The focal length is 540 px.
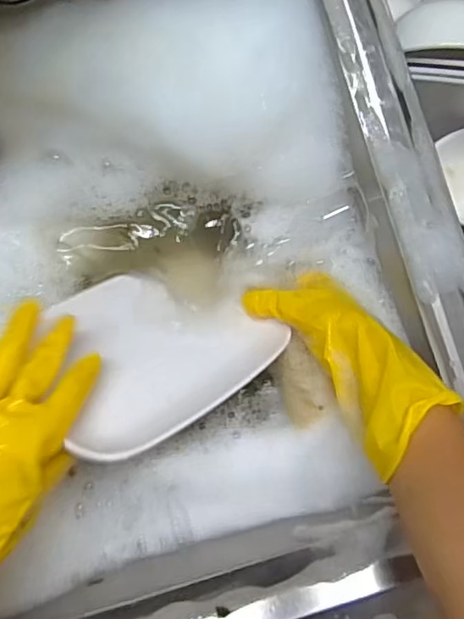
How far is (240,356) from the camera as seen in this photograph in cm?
46.7

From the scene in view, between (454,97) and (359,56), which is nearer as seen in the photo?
(359,56)

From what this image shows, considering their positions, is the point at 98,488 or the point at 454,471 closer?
the point at 454,471

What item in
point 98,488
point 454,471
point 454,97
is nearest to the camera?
point 454,471

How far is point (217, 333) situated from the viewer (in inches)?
19.02

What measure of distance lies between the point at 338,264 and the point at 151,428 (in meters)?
0.214

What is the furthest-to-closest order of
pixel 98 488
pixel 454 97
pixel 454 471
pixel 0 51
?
pixel 454 97
pixel 98 488
pixel 0 51
pixel 454 471

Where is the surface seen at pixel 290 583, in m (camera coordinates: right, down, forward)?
(0.039, 0.190, 0.415)

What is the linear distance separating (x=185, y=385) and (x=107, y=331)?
79 millimetres

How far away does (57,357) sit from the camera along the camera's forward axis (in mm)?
372

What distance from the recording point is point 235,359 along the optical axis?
465mm

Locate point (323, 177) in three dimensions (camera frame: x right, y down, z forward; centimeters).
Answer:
(7.9, -11.4, 46.0)

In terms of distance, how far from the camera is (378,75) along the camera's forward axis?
0.403 metres

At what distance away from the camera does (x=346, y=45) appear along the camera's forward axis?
1.314 feet

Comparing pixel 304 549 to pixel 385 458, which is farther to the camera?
pixel 304 549

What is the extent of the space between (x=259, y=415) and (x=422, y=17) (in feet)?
1.207

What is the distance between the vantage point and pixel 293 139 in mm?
431

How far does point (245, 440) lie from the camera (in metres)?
0.476

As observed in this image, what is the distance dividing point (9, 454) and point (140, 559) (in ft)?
0.606

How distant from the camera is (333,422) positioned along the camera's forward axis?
46.0cm

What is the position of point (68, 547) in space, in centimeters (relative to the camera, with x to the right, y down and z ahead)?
(-13.4, 19.0, 45.6)

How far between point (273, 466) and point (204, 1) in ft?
1.252

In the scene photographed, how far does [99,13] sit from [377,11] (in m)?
0.219
